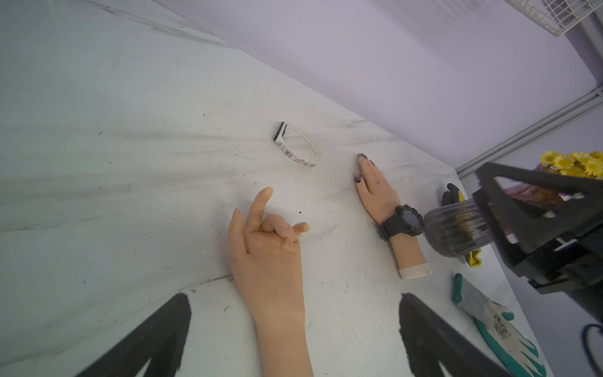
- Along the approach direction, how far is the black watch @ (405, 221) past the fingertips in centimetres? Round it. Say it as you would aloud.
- Twenty-three centimetres.
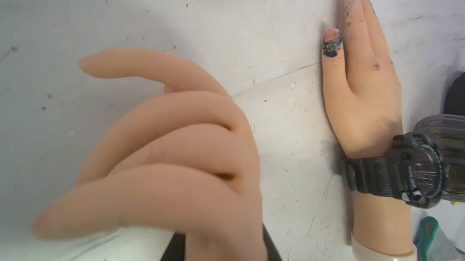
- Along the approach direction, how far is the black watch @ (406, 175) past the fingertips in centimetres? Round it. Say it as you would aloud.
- Six centimetres.
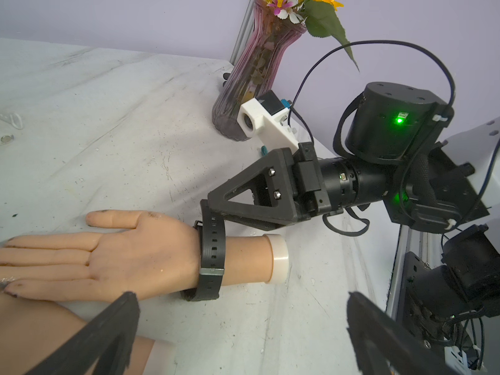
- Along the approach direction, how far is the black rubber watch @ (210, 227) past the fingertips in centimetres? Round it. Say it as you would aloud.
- Nine centimetres.
